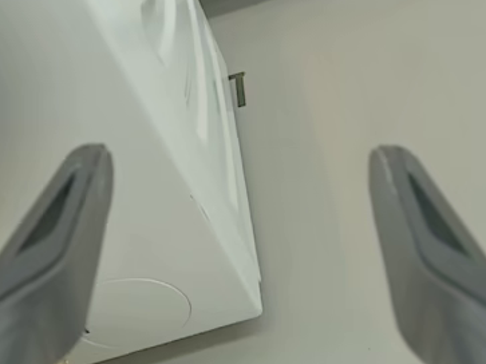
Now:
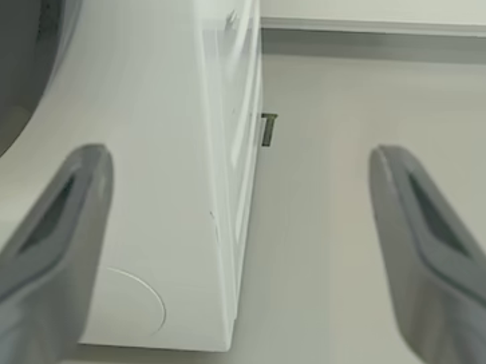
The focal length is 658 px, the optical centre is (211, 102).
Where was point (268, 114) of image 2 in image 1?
[234, 74]
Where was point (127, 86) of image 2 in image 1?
[62, 107]
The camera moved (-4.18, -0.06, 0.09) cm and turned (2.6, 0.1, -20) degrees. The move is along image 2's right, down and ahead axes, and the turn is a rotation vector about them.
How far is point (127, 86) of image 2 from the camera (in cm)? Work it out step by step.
In image 1: (62, 107)
Lens distortion: small
With the camera's turn undone = (62, 107) rotated by (-2.6, -0.1, 20) degrees = (63, 85)
Shift in x = 63 - 127 = -64 px
Pixels from centre = 63 - 211 = -148 px
Depth = (focal length * move right - pixels from centre * move ahead) / shift = (658 * (-4.18) - (-148) * 0.09) / (-64) = (-2750.44 - (-13.32)) / (-64) = -2737.12 / (-64) = 42.8 cm
